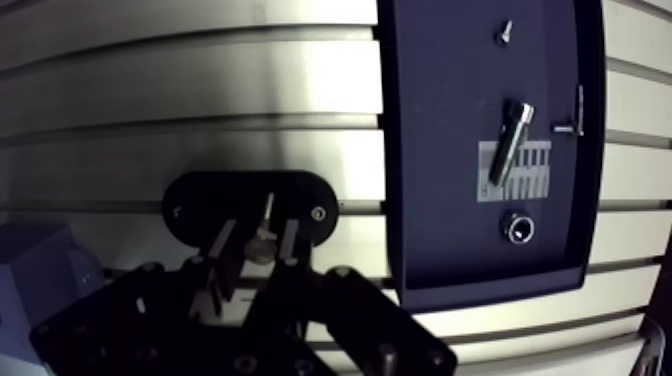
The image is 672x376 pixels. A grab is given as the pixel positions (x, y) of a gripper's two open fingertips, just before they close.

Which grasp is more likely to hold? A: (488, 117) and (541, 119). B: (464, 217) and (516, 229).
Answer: A

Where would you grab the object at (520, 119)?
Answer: [[487, 117], [541, 131]]

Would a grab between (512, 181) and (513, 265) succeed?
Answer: No

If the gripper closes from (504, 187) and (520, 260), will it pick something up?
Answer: No

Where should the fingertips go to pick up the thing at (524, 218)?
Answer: [[494, 251], [532, 197]]

